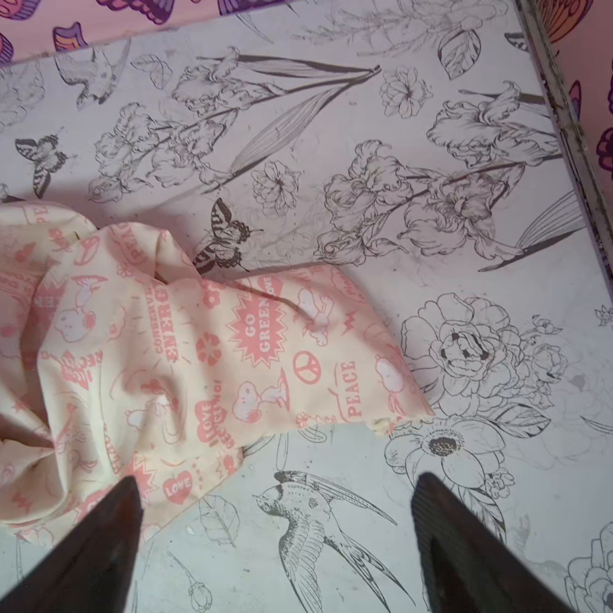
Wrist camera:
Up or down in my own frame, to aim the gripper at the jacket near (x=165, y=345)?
down
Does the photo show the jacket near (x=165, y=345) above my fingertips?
yes
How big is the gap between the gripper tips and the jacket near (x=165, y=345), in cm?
21.8 cm
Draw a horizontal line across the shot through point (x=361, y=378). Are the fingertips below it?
yes
